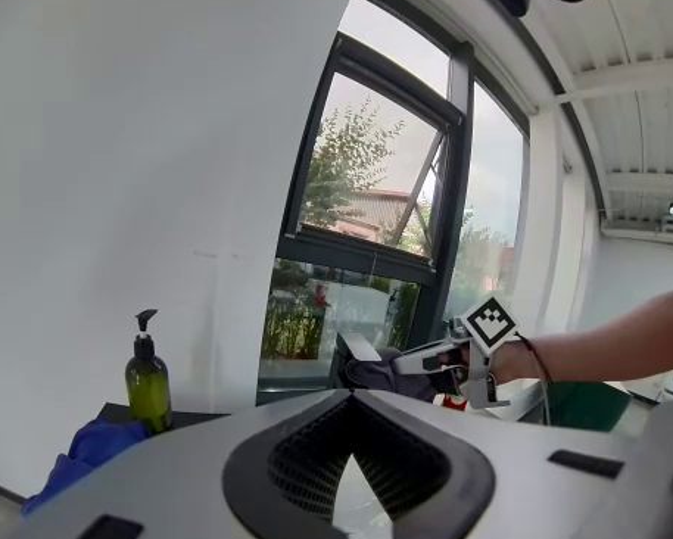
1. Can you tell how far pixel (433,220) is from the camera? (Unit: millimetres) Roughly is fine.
About 1001 mm.
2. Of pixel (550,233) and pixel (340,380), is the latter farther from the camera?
No.
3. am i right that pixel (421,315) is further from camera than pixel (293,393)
Yes.
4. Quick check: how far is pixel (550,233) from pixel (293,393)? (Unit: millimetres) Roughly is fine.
About 1781 mm.
